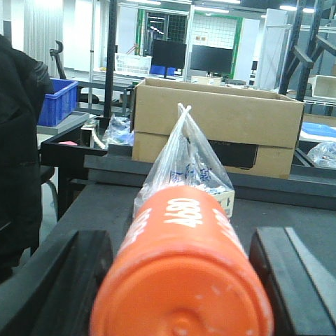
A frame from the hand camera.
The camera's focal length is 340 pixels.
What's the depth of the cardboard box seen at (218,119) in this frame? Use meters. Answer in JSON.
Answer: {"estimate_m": 0.936}
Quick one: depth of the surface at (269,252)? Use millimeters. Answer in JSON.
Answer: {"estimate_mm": 93}
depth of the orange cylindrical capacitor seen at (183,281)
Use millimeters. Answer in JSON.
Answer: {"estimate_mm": 85}
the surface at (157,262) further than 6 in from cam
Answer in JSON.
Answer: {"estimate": false}
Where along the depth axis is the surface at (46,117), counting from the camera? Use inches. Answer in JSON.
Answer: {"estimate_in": 60.5}
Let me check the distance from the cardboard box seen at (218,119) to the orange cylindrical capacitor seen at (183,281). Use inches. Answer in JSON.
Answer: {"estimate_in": 34.5}
